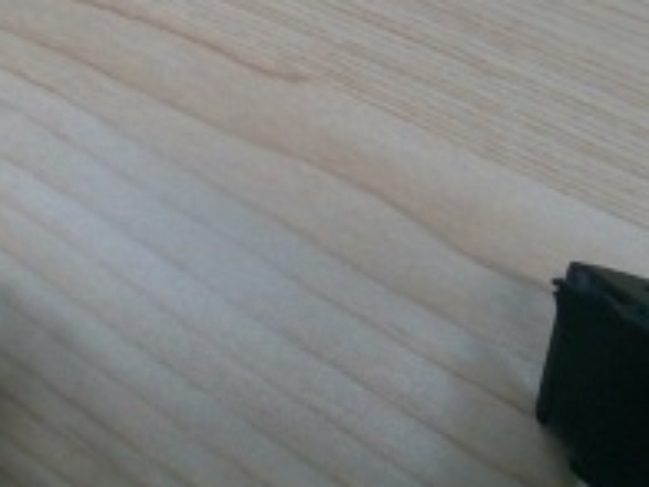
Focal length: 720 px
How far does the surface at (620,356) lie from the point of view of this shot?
8.3 centimeters
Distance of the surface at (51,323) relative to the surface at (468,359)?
6.3 centimeters
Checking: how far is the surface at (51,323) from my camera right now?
10.3 centimeters
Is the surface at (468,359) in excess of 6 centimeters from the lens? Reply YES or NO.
YES
